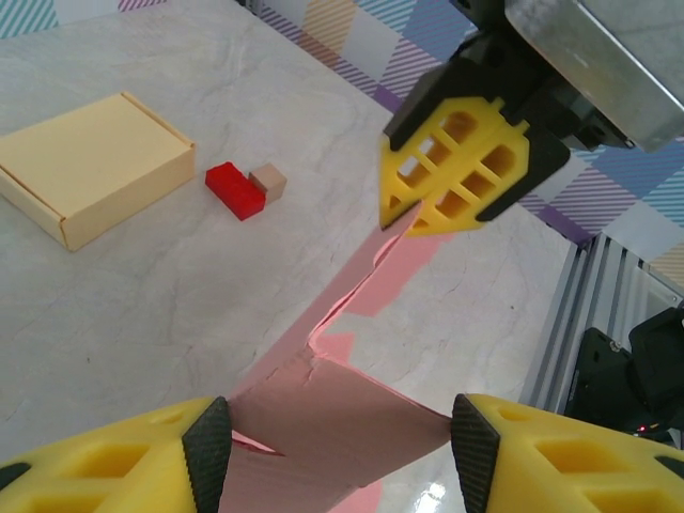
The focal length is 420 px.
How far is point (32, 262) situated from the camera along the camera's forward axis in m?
0.351

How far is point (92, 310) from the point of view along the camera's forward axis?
1.131 feet

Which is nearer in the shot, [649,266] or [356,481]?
[356,481]

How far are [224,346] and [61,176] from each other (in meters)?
0.203

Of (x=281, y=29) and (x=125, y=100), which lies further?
(x=281, y=29)

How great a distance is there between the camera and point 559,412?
43.7cm

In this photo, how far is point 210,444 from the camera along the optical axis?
0.081 meters

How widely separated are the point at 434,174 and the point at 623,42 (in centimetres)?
8.4

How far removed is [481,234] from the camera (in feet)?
1.851

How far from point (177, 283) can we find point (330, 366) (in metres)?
0.329

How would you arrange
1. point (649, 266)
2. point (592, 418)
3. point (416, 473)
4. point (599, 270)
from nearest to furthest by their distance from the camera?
1. point (416, 473)
2. point (592, 418)
3. point (599, 270)
4. point (649, 266)

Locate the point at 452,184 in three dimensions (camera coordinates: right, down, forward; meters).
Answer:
(0.043, -0.027, 0.156)

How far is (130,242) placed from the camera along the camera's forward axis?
391 millimetres

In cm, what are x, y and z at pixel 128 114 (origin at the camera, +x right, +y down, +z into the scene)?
(-21.0, -14.5, 42.2)

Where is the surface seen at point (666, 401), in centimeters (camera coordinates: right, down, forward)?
(28.5, 12.4, 35.9)

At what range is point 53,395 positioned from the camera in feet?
0.991

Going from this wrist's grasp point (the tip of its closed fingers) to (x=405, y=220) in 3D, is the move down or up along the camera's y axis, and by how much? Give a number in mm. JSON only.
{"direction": "up", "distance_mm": 50}

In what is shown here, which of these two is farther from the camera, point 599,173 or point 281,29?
point 281,29

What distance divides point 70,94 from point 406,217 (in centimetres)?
47.6

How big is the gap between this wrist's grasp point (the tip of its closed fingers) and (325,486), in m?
0.038

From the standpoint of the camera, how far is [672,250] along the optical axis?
62.5 centimetres

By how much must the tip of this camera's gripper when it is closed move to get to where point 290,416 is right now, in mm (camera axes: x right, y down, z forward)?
(-11, 1, 4)

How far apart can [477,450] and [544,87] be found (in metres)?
0.110

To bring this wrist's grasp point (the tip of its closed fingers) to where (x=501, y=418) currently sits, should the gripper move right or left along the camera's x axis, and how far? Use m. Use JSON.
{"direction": "right", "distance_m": 0.029}

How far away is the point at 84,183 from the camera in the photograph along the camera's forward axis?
36.1 cm

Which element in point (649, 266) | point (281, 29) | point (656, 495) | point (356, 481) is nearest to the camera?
point (656, 495)

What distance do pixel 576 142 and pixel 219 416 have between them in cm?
17.8
